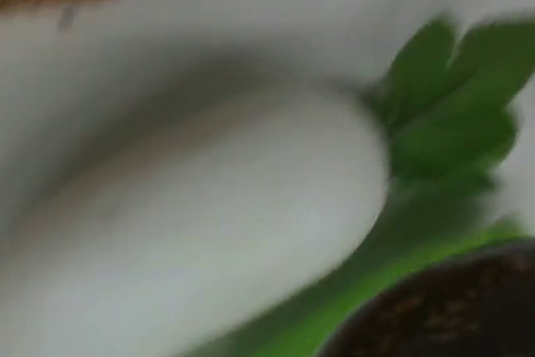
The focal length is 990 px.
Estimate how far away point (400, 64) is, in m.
0.308
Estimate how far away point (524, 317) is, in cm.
10.4
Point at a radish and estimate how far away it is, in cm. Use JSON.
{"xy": [228, 208], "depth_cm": 27.1}
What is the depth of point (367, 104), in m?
0.325
